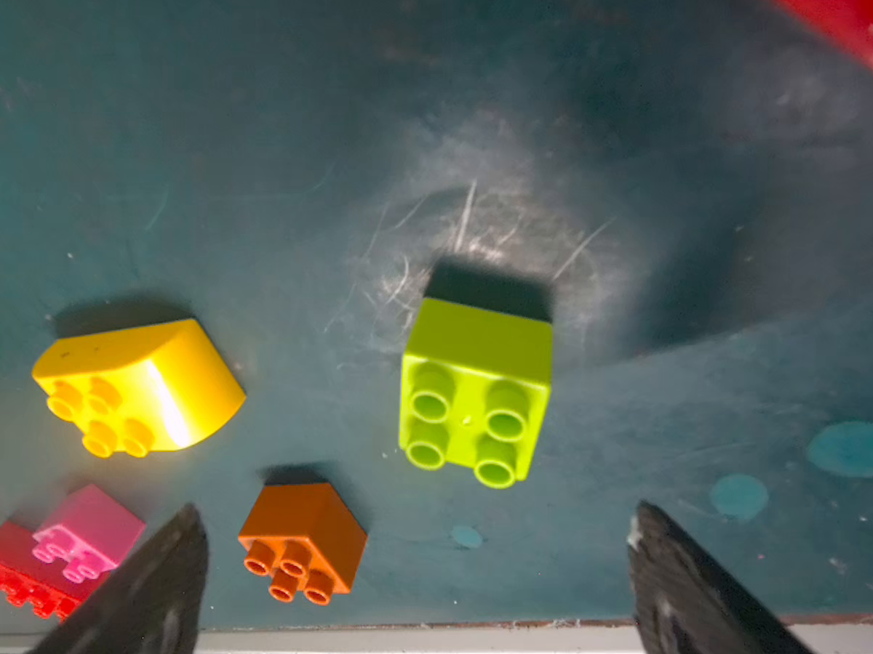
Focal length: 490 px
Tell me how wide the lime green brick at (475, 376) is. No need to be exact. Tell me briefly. Roughly 3 centimeters.
